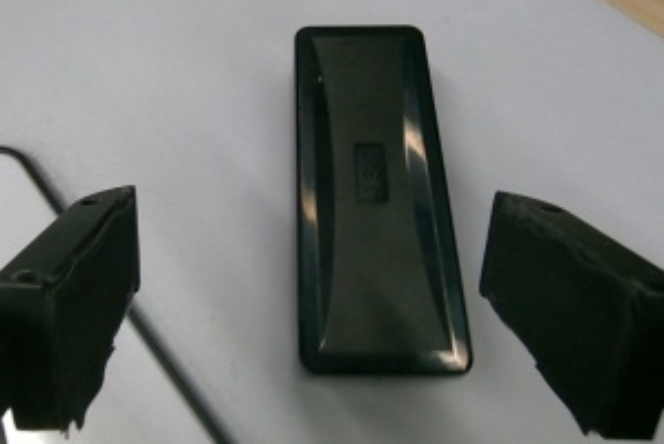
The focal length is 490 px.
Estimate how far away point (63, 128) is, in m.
0.199
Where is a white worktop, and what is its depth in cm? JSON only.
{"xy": [67, 23], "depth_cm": 22.4}
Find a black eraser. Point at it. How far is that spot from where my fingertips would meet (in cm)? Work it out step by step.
Where the fingertips would meet: pixel (300, 217), depth ≈ 11.2 cm
Black eraser: pixel (375, 199), depth ≈ 15.1 cm
Forward = object depth − fingertip depth = 15.1 − 11.2 = 3.9 cm
Right of the fingertips ≈ 2.7 cm
Down from the fingertips ≈ -0.3 cm
Straight-line distance = √(forward² + right² + down²) = √(3.9² + 2.7² + (-0.3)²) = 4.8 cm
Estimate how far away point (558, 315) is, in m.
0.078
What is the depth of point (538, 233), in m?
0.083
